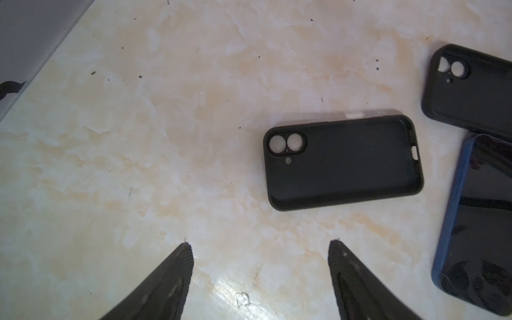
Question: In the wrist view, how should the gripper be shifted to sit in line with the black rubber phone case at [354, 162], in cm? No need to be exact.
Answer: Move 10cm right and 0cm up.

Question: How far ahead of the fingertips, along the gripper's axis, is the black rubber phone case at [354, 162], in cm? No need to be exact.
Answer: 9cm or so.

